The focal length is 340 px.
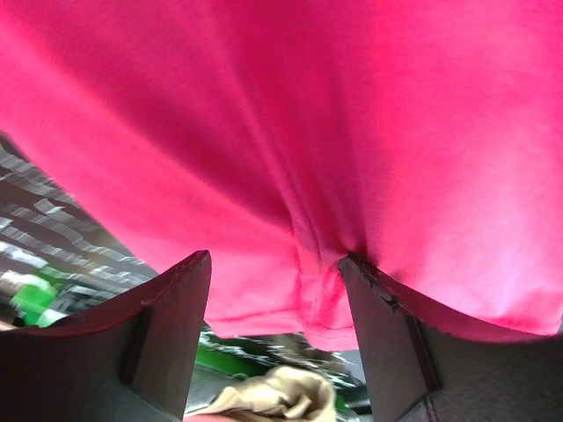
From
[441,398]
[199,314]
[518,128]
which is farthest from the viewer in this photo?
[199,314]

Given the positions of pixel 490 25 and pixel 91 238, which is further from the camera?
pixel 91 238

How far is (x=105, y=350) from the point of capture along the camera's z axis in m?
0.061

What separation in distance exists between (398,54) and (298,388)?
29.9 cm

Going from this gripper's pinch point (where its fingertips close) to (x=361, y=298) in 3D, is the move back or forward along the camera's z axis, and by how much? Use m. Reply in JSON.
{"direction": "back", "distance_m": 0.026}

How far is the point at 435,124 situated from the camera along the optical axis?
0.092 meters

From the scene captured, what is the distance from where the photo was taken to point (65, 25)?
9.0 cm

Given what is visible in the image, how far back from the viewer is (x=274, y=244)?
0.145 m

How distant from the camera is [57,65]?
0.100m

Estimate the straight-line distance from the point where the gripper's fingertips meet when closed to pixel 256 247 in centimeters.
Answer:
1.1

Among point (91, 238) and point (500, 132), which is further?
point (91, 238)

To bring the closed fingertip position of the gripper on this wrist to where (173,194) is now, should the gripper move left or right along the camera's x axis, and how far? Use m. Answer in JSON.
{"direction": "left", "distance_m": 0.042}

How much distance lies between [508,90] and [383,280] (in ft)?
0.199

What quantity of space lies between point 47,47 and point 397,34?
0.094m

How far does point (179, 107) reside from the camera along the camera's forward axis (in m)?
0.105

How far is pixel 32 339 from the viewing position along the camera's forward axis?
0.142ft

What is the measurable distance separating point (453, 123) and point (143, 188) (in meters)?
0.113

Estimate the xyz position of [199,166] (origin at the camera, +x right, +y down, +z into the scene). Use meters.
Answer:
(-0.029, -0.017, 0.121)

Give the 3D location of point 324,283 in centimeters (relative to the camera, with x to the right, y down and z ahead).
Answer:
(1.9, 3.1, 15.4)

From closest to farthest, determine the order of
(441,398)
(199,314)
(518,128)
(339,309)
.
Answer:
(441,398) < (518,128) < (199,314) < (339,309)

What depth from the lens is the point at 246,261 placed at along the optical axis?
0.160 metres

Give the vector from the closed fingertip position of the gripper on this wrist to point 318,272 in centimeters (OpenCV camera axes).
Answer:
(1.7, 0.6, 0.0)

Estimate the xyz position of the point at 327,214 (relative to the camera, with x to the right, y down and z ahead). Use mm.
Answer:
(17, 0, 126)

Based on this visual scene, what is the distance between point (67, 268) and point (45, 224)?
0.180 ft

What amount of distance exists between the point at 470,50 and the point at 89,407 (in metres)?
0.107

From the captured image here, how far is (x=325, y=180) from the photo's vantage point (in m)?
0.115

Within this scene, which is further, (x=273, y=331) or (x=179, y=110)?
(x=273, y=331)
